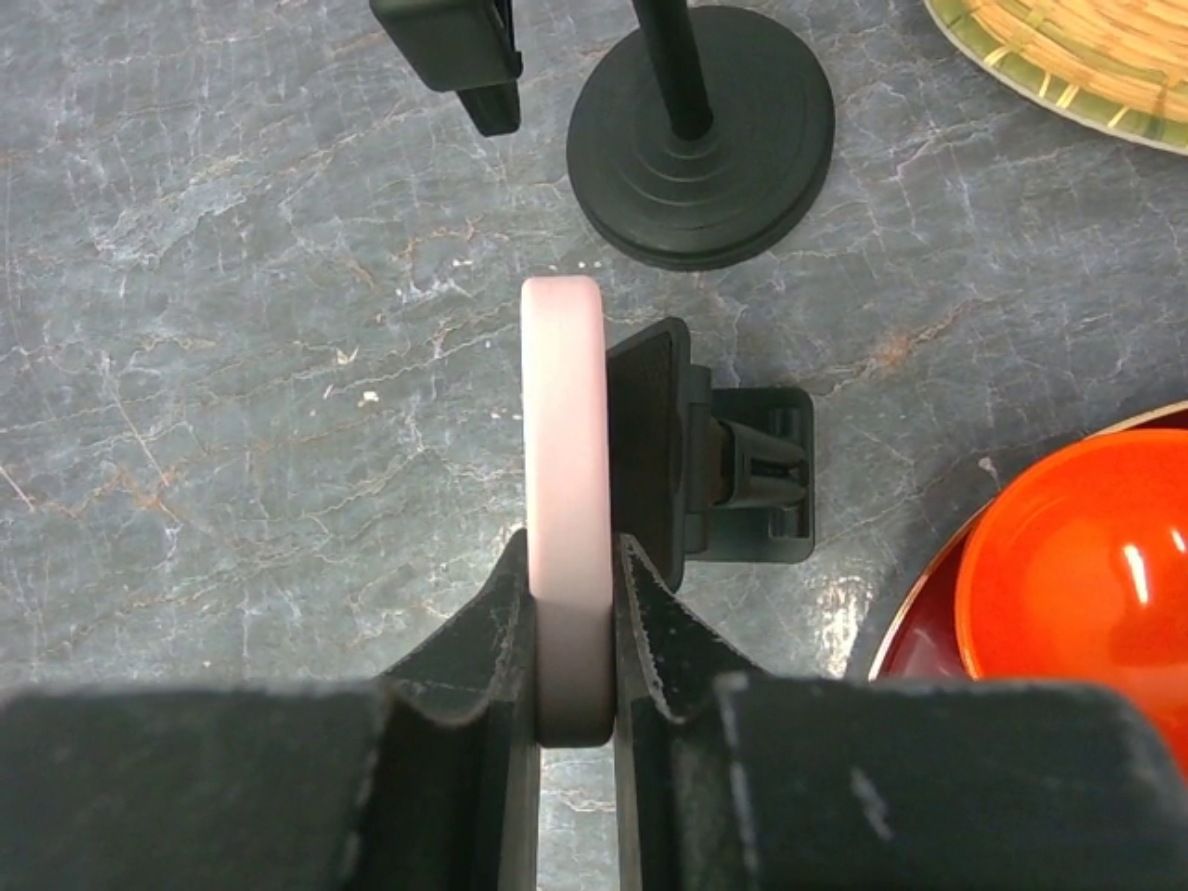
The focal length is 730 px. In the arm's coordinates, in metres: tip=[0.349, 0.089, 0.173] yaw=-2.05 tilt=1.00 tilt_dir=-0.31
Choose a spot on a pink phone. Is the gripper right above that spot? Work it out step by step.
Pink phone: at (567, 411)
Spot straight below the gripper: (681, 540)
Error right in the picture ~ 0.011 m, ignoring height (the point only appears left of the landing spot because of the viewpoint)
Error up in the picture ~ 0.020 m
Picture right, in the arm's axes = (cos(yaw), sin(yaw)) = (cos(-2.05), sin(-2.05)) = (-0.461, -0.887)
Picture up, in the arm's axes = (-sin(yaw), cos(yaw)) = (0.887, -0.461)
Move = error right * picture right + error up * picture up = 0.011 * (-0.461, -0.887) + 0.020 * (0.887, -0.461) = (0.013, -0.019) m
Goal = tip + move = (0.349, 0.089) + (0.013, -0.019) = (0.362, 0.070) m
Length of the move = sqrt(0.013**2 + (-0.019)**2) = 0.023 m
Lined up (within 0.02 m)? 0.023 >= 0.02, so no
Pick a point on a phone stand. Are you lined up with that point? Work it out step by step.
Phone stand: at (743, 487)
Spot straight below the gripper: (681, 540)
Error right in the picture ~ 0.030 m
Error up in the picture ~ 0.016 m
Picture right, in the arm's axes = (cos(yaw), sin(yaw)) = (cos(-2.05), sin(-2.05)) = (-0.461, -0.887)
Picture up, in the arm's axes = (-sin(yaw), cos(yaw)) = (0.887, -0.461)
Move = error right * picture right + error up * picture up = 0.030 * (-0.461, -0.887) + 0.016 * (0.887, -0.461) = (0.000, -0.034) m
Goal = tip + move = (0.349, 0.089) + (0.000, -0.034) = (0.349, 0.055) m
Length of the move = sqrt(0.000**2 + (-0.034)**2) = 0.034 m
Lined up (within 0.02 m)? 0.034 >= 0.02, so no
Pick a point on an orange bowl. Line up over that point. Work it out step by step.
Orange bowl: at (1086, 578)
Spot straight below the gripper: (681, 540)
Error right in the picture ~ 0.138 m
Error up in the picture ~ -0.013 m
Picture right, in the arm's axes = (cos(yaw), sin(yaw)) = (cos(-2.05), sin(-2.05)) = (-0.461, -0.887)
Picture up, in the arm's axes = (-sin(yaw), cos(yaw)) = (0.887, -0.461)
Move = error right * picture right + error up * picture up = 0.138 * (-0.461, -0.887) + (-0.013) * (0.887, -0.461) = (-0.075, -0.116) m
Goal = tip + move = (0.349, 0.089) + (-0.075, -0.116) = (0.274, -0.027) m
Length of the move = sqrt((-0.075)**2 + (-0.116)**2) = 0.138 m
Lined up already (within 0.02 m)? 0.138 >= 0.02, so no
